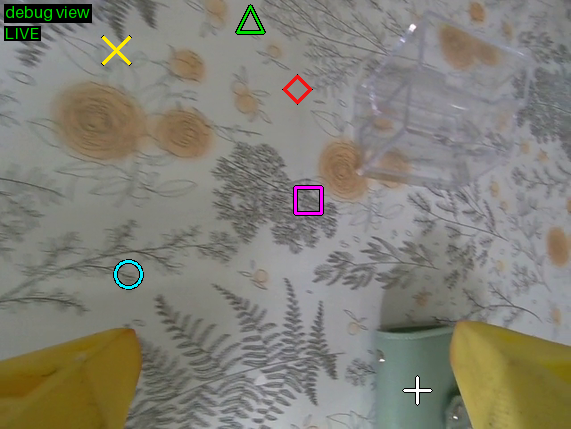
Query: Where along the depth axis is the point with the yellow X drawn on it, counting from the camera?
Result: About 7.0 in.
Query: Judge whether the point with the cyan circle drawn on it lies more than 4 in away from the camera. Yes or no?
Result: Yes.
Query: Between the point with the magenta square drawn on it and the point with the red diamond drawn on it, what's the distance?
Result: About 2.9 in.
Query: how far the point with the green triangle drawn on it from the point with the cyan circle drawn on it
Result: About 6.5 in.
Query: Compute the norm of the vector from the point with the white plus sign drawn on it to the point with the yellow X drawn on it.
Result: About 10.3 in.
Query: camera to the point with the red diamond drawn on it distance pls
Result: About 8.9 in.
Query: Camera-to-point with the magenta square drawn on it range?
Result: About 8.7 in.
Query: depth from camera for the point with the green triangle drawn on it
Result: About 8.5 in.
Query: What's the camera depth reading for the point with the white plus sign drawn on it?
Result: About 8.5 in.
